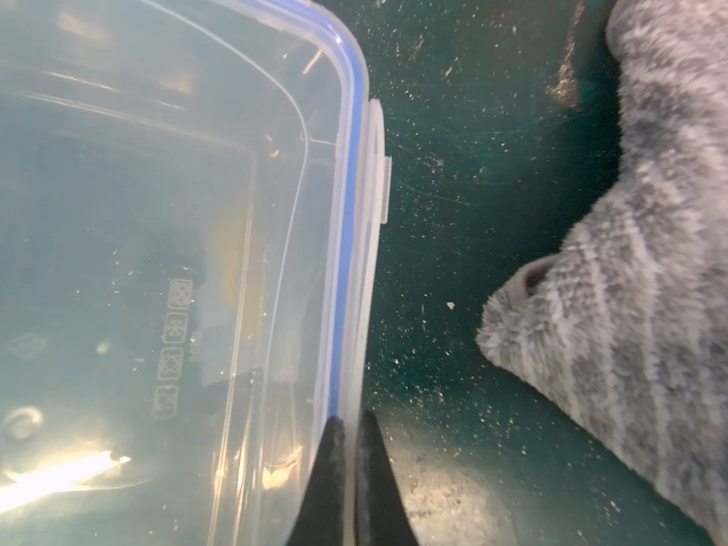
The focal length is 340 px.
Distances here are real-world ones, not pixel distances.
dist point 494,156 to point 407,252? roughly 6.1 cm
Estimate the real-world distance between point 340,469 and point 412,27. roughly 19.6 cm
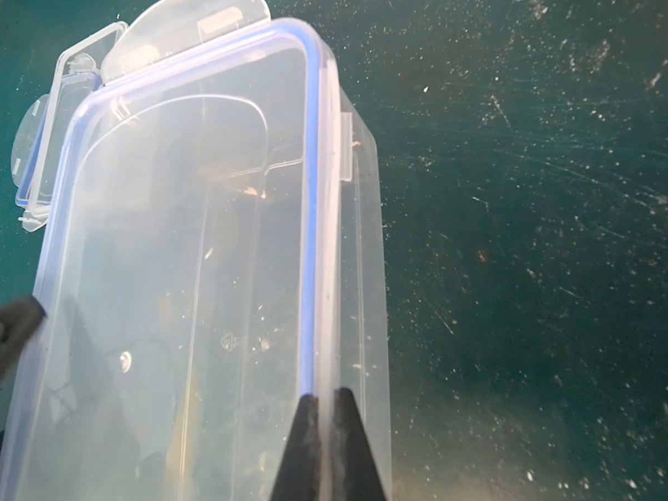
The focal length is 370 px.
dist point 466,178 to point 358,0? roughly 12.7 cm
Estimate the real-world distance between point 384,372 and point 609,183. roughly 11.9 cm
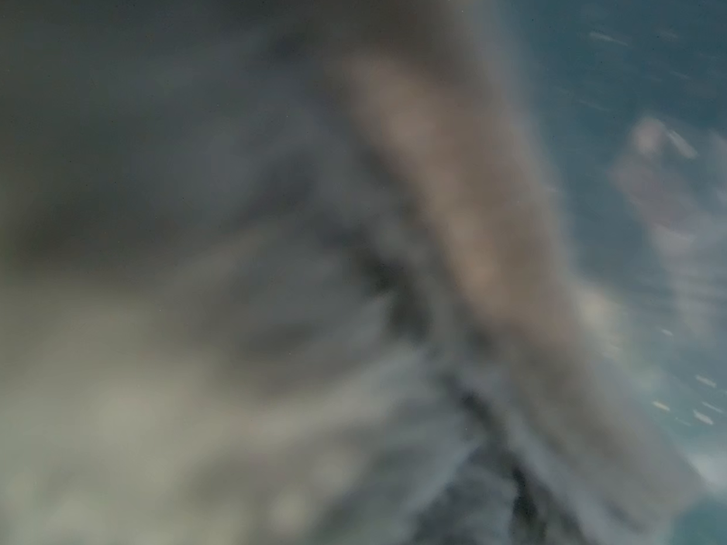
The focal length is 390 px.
dist point 690,371 to point 643,124? roughly 9.7 cm
Estimate the real-world distance between point 418,495 and point 407,426. roughly 1.6 cm
